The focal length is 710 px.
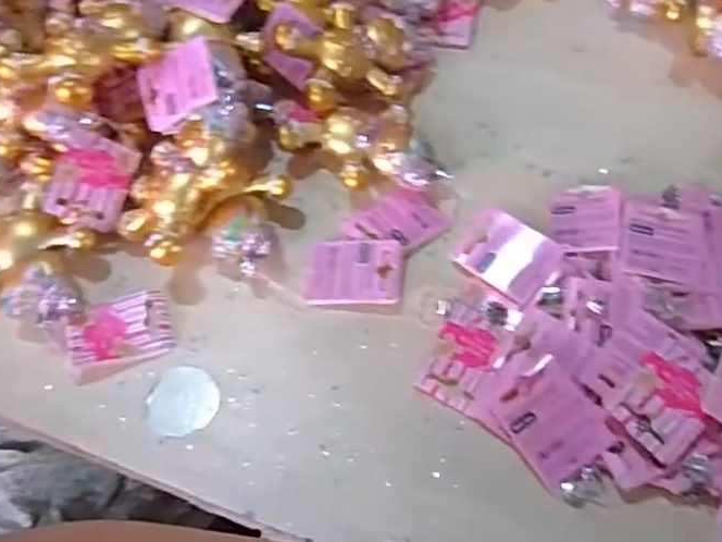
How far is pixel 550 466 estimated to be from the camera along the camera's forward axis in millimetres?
386

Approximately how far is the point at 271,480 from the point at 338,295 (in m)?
0.123

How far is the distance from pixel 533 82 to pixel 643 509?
1.095 feet

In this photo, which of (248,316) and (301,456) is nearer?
(301,456)

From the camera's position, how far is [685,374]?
391 millimetres

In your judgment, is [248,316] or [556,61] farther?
[556,61]

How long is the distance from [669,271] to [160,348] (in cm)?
31.8

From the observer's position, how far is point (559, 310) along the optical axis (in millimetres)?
431

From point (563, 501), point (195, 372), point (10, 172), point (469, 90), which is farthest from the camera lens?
point (469, 90)

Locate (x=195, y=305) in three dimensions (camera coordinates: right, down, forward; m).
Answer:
(-0.109, 0.023, 0.464)

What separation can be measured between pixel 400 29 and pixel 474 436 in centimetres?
30.8

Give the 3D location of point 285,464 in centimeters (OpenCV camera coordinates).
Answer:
(-4.3, 11.0, 40.3)

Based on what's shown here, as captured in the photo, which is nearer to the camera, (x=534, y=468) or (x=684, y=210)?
(x=534, y=468)

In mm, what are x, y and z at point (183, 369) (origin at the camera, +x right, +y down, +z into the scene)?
(-111, 61, 441)

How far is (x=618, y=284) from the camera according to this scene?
42.5cm

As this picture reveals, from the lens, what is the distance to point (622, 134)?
52.9 cm

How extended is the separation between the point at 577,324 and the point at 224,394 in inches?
8.57

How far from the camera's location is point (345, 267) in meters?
0.464

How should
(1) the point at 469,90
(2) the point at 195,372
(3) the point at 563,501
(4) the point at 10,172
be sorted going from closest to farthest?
1. (3) the point at 563,501
2. (2) the point at 195,372
3. (4) the point at 10,172
4. (1) the point at 469,90

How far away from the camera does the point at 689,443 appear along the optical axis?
0.378m

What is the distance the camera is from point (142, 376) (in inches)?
17.23

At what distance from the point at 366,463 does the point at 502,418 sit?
0.081m

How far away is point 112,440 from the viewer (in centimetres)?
41.3
